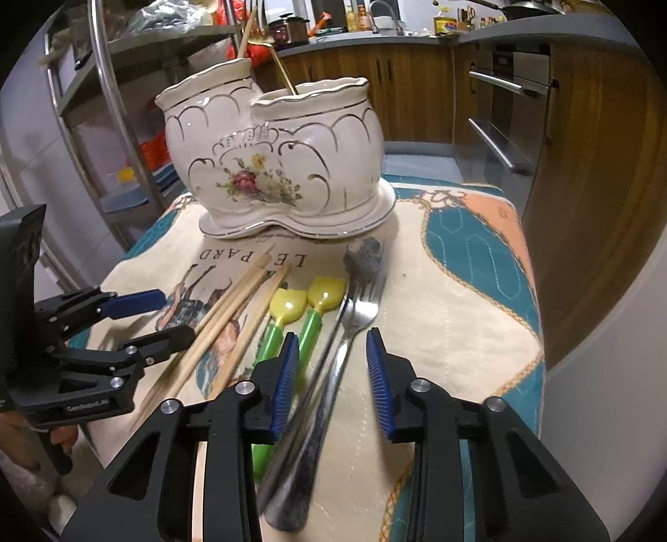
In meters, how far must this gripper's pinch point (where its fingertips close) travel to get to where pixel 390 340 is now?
0.033

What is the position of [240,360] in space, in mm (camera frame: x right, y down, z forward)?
(-58, 52, 146)

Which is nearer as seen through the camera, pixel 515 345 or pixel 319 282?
pixel 515 345

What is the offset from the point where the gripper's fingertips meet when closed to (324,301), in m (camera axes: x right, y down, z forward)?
(-0.008, -0.020, 0.036)

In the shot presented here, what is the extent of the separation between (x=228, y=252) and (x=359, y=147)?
0.147 metres

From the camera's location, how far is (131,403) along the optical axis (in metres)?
0.092

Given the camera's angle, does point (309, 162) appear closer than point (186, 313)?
Yes

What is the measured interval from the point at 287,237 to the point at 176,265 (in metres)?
0.119

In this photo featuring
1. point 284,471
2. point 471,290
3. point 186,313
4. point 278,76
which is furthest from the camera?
point 278,76

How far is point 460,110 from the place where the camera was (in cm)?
104.2

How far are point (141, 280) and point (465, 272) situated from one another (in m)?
0.300

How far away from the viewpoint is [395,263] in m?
0.182

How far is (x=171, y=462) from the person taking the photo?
43 millimetres

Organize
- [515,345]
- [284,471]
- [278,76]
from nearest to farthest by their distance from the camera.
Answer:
1. [284,471]
2. [515,345]
3. [278,76]

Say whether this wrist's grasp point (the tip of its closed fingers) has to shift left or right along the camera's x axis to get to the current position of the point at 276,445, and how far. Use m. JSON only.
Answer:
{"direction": "left", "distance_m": 0.030}

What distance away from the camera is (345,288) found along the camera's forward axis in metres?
0.173

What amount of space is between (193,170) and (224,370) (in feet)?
0.466

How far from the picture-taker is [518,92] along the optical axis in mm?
347

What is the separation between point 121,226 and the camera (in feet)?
2.132

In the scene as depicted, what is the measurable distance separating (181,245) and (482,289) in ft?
0.936

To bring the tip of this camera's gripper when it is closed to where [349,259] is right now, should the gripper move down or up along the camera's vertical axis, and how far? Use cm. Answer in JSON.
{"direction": "up", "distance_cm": 4.8}

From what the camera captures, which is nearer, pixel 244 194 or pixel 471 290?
pixel 471 290

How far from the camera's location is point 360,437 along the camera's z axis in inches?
4.20

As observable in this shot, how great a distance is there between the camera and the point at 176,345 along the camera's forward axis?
0.142 metres

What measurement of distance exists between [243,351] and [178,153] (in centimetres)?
15.1

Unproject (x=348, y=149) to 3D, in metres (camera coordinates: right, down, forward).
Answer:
(0.009, -0.075, 0.141)

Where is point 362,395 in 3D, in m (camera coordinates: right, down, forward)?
(0.015, 0.062, 0.122)
